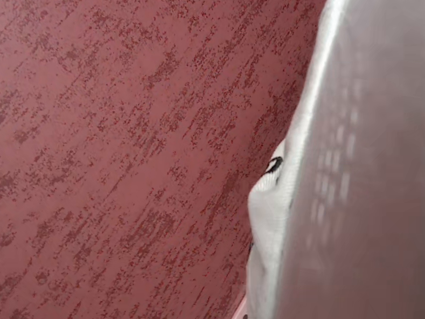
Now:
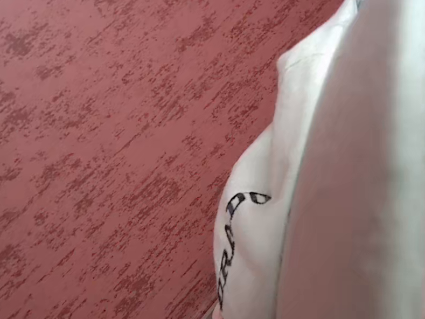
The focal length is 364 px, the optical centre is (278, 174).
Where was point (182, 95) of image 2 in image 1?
[158, 129]
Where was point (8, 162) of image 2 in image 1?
[1, 229]
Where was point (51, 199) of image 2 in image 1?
[50, 256]
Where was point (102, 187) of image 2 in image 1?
[97, 234]
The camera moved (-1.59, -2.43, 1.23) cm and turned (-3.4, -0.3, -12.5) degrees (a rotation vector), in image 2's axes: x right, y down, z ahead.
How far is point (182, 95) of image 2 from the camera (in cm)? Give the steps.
In image 1: (158, 129)
Lens distortion: small, but non-square pixels can throw off triangulation
Depth ≈ 53.3 cm
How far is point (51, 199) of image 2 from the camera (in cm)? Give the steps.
In image 1: (50, 256)
Lens distortion: small, but non-square pixels can throw off triangulation
Depth ≈ 46.2 cm
